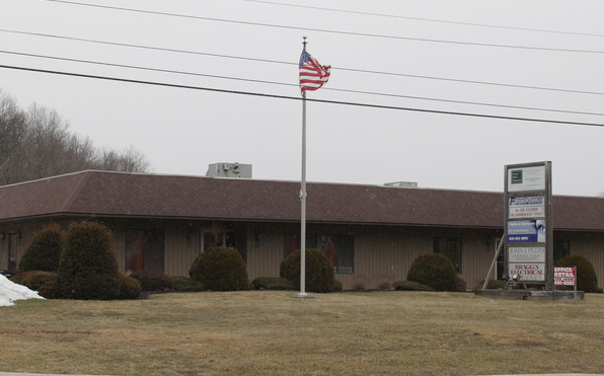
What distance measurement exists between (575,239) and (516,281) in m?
12.7

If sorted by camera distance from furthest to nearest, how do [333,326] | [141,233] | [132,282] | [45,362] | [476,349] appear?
[141,233]
[132,282]
[333,326]
[476,349]
[45,362]

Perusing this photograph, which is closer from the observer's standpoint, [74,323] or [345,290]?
[74,323]

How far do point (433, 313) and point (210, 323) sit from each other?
672 centimetres

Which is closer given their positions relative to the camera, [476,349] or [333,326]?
[476,349]

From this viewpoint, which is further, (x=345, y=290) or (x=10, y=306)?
(x=345, y=290)

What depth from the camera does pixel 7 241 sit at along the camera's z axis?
38.9 metres

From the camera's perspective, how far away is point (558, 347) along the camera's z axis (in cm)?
1792

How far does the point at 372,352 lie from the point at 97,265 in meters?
12.6

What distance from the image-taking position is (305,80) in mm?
28095

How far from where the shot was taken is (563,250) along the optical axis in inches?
1673

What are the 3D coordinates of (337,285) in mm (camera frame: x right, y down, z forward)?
(1466, 3977, 35334)

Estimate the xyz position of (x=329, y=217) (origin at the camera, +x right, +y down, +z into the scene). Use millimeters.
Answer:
(1148, 1222, 35908)

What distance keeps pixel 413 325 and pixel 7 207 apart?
2201cm

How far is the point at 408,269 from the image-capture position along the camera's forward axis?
38529mm

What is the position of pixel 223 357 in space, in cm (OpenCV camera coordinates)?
(-142, 306, 1552)

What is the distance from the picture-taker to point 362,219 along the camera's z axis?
36621 mm

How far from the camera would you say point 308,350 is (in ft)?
54.5

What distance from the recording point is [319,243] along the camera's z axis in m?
37.7

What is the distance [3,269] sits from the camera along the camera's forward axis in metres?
38.8

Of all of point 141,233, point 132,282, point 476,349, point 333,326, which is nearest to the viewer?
point 476,349

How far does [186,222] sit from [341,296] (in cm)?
789

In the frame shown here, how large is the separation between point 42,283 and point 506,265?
16.5 meters
